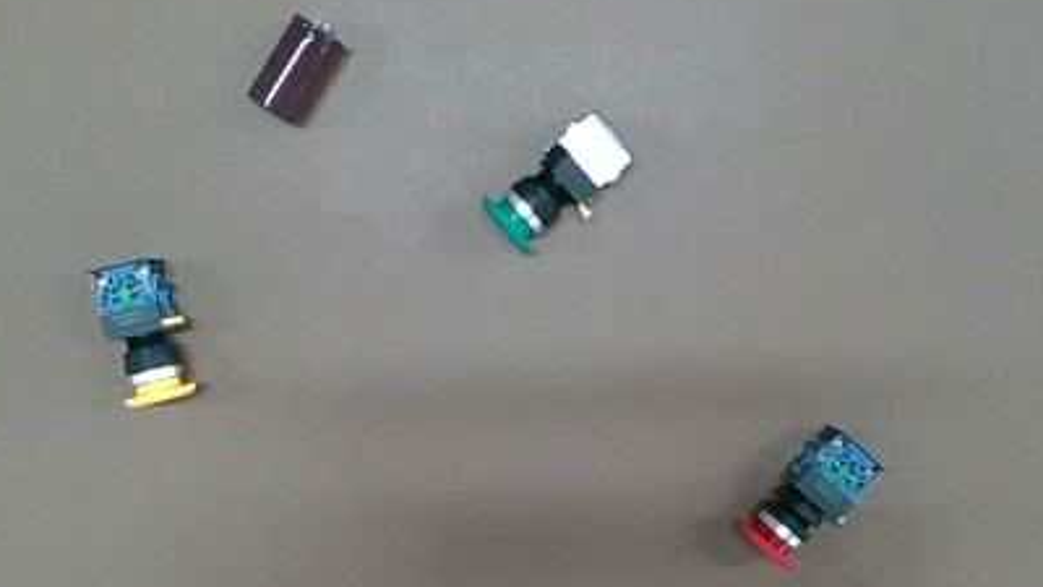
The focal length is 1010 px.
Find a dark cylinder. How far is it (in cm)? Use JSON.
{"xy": [308, 50], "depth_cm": 52.4}
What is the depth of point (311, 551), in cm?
58.5
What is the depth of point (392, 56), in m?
0.546
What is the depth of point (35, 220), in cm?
56.3
